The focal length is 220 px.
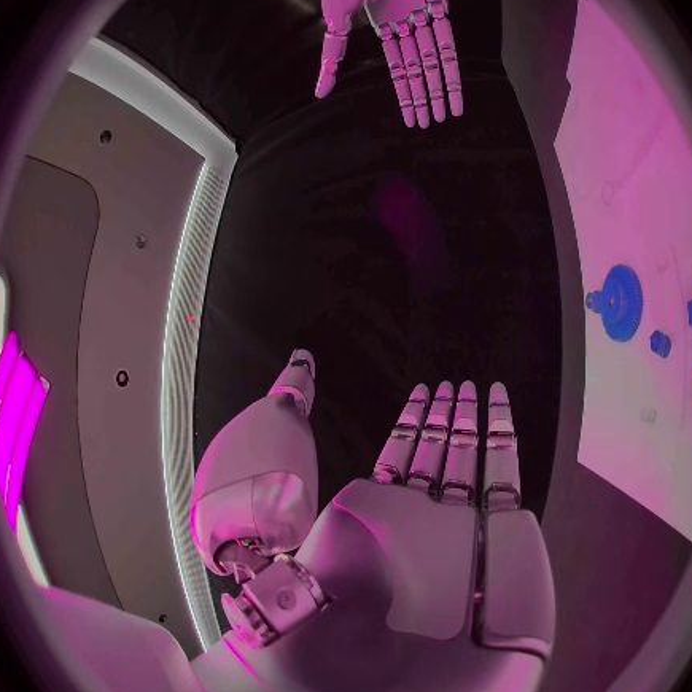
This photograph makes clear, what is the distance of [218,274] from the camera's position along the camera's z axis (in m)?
1.18

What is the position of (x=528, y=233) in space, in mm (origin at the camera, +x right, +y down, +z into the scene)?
(541, -282, 472)

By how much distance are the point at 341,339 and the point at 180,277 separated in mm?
1096

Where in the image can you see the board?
[646,166]

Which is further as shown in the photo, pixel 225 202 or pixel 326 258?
pixel 225 202

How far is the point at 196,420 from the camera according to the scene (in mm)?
1190

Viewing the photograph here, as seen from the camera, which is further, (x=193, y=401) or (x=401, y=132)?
(x=193, y=401)

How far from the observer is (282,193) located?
97.0 cm

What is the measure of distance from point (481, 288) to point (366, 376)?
409mm

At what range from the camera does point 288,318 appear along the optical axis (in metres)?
0.86

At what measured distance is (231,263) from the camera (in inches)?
44.11

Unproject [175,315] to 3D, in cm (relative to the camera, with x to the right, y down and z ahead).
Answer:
(-102.0, -15.3, 107.4)

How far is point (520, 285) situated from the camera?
1.578 ft

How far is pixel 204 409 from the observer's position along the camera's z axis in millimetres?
1143

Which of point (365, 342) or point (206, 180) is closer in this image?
point (365, 342)

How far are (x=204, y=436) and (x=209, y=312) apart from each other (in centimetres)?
60.6

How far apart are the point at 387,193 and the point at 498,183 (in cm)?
39.0

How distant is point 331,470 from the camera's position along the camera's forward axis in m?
0.62
